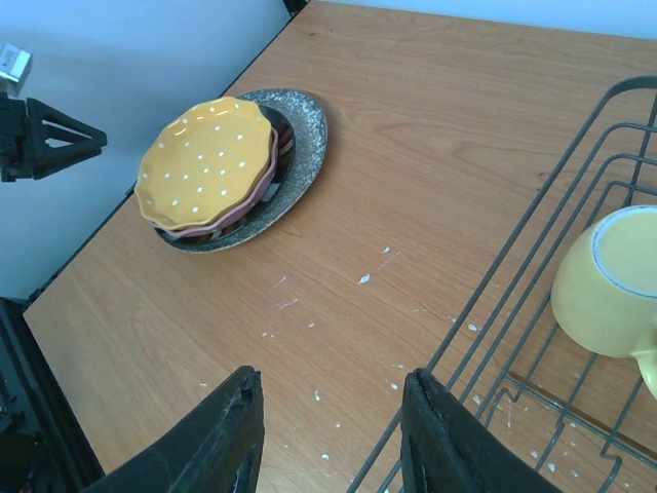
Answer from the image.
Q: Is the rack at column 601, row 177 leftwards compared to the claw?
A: No
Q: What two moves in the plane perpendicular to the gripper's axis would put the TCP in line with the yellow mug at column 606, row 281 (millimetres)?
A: It's 149 mm right and 46 mm down in the gripper's frame.
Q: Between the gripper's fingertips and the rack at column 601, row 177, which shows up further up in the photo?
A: In the photo, the rack at column 601, row 177 appears further up.
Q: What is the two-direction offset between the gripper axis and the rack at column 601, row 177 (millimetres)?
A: In the gripper frame, pointing the fingers straight at the rack at column 601, row 177 calls for a shift of 248 mm right and 43 mm down.
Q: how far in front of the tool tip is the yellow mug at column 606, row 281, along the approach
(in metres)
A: 0.116 m in the pointing direction.
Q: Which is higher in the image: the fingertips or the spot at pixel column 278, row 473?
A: The fingertips are higher in the image.
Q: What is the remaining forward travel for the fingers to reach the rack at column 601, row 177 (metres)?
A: 0.290 m from the fingertips.
